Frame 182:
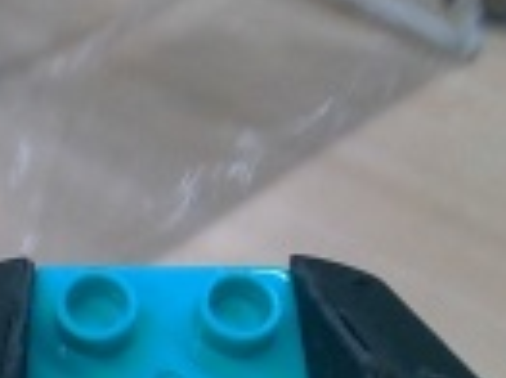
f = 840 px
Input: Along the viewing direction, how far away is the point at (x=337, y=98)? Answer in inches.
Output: It's roughly 12.7 in from the lens.
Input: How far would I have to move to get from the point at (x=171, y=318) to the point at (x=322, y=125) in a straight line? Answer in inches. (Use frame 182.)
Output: Around 8.6 in.
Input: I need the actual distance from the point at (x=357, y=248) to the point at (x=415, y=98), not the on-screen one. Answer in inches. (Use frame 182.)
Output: It comes to 3.6 in.
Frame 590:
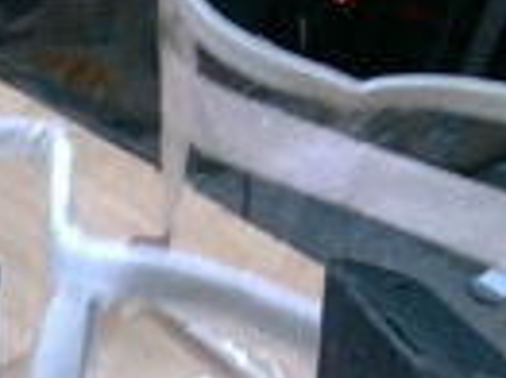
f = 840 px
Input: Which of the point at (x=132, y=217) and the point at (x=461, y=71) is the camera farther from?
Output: My answer is the point at (x=461, y=71).
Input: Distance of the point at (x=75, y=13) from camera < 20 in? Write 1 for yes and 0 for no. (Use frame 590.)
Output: 1
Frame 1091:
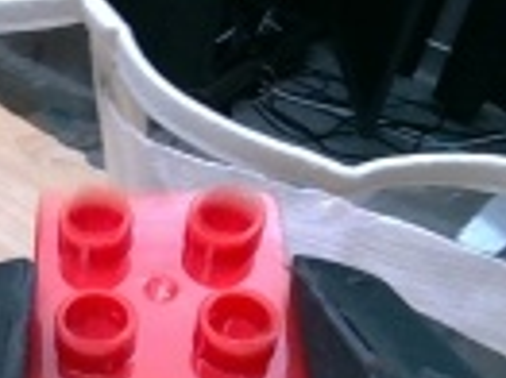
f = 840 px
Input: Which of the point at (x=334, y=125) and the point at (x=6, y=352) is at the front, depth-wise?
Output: The point at (x=6, y=352) sits closer.
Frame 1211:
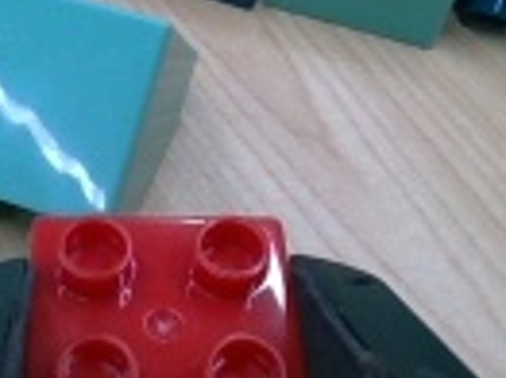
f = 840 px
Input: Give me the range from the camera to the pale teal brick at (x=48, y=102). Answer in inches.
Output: Estimated at 4.3 in.
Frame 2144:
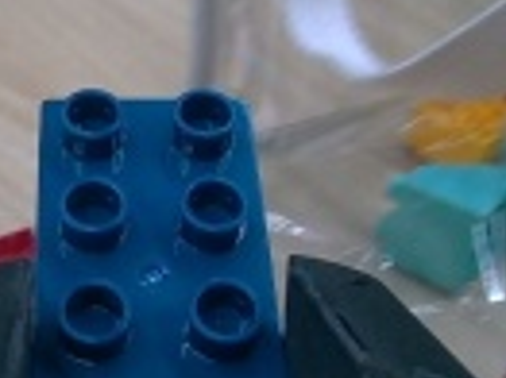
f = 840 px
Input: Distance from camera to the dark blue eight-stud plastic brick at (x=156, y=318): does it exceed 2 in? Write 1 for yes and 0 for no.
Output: 1
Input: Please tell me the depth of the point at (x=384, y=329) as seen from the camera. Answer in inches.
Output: 3.4 in from the camera.
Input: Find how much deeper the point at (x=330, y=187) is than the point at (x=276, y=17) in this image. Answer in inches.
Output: It's 4.6 in deeper.
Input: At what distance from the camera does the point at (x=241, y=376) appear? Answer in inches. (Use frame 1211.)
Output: Maybe 3.3 in.
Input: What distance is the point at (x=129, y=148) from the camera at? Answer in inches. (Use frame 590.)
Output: That's 23.6 in.
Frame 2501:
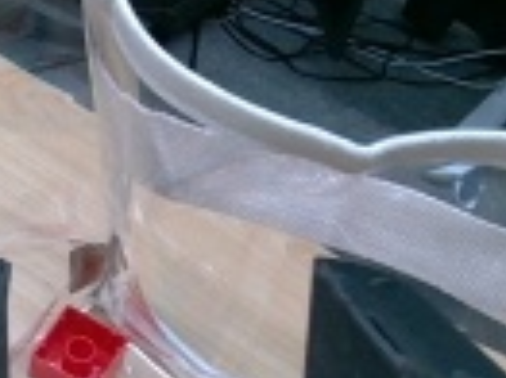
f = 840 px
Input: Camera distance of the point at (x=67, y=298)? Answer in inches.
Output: About 14.2 in.
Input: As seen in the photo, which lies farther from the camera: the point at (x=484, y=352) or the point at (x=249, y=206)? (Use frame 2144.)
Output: I'd go with the point at (x=484, y=352).
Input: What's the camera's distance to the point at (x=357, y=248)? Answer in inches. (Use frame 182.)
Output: The point at (x=357, y=248) sits about 10.3 in away.
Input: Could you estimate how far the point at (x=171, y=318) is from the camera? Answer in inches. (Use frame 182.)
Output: It's 3.8 in away.
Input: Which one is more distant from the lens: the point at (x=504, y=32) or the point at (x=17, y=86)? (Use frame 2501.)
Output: The point at (x=504, y=32), by depth.
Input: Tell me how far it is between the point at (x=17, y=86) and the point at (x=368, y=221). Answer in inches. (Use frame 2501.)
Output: About 12.2 in apart.
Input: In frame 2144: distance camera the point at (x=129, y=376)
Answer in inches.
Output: Roughly 4.1 in from the viewpoint.
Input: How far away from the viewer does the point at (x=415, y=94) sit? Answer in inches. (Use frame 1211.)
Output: 6.1 in or so.
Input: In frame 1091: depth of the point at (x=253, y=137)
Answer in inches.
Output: Depth: 8.1 in.
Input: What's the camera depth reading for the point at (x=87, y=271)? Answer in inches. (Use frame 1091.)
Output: About 4.2 in from the camera.
